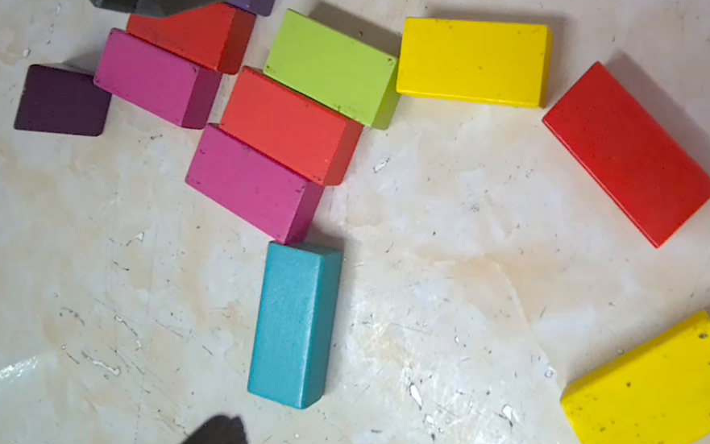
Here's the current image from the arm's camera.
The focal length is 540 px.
**Question:** depth of the point at (613, 247)
(in centimetres) Digits only.
**Answer:** 19.7

**Question:** Judging from the image, how far is the yellow block at (653, 393) from the red block at (630, 151) (centimetres)? Digits only.
**Answer:** 7.9

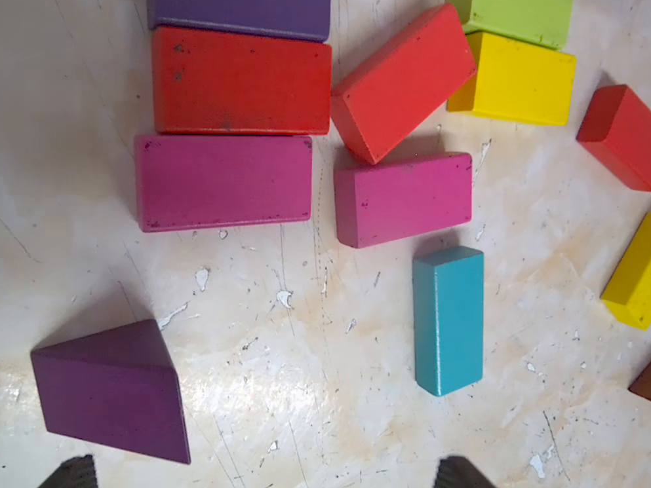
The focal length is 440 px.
**Question:** depth of the point at (135, 183)
(in centimetres) Digits only.
**Answer:** 14.2

**Question:** Judging from the image, how far is the point at (22, 27) from the point at (458, 317) (centimetres)? Digits only.
**Answer:** 19.8

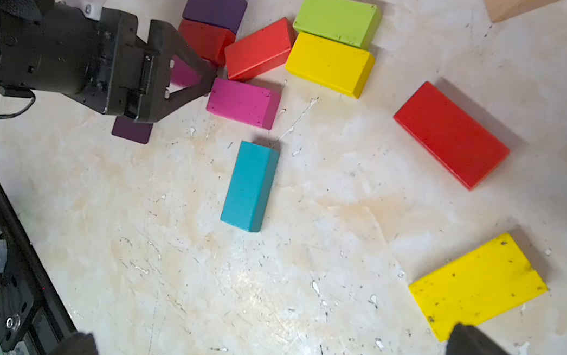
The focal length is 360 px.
**Question:** depth of the point at (476, 58)
(in centimetres) Digits only.
**Answer:** 23.4

**Question:** Judging from the image, how far is the point at (72, 43) from the point at (324, 159) (centimetres)? Digits only.
**Answer:** 18.6

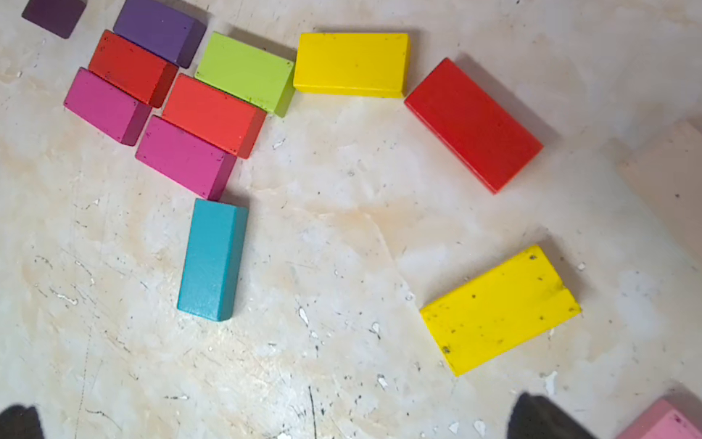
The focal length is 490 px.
**Question:** depth of the point at (526, 85)
(in centimetres) Digits only.
**Answer:** 25.4

**Question:** Judging from the image, how far is the point at (438, 32) from the point at (476, 25) (centimetres)? Digits only.
**Answer:** 1.9

